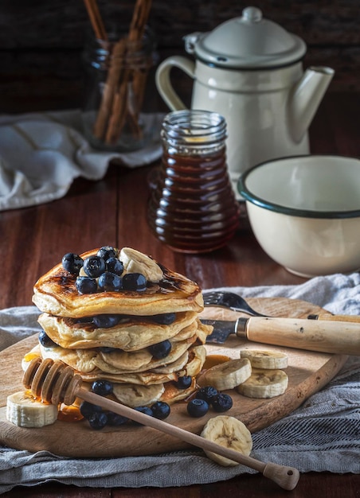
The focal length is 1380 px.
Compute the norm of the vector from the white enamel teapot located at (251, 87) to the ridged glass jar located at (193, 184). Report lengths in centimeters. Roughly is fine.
Approximately 12 centimeters
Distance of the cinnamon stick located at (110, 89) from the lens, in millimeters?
Approximately 1255 millimeters
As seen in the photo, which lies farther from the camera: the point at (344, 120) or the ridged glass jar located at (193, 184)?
The point at (344, 120)
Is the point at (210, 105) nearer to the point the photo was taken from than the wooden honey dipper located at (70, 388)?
No
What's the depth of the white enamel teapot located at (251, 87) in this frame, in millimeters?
Approximately 1167 millimeters
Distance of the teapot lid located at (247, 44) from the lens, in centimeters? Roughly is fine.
Approximately 116 centimeters
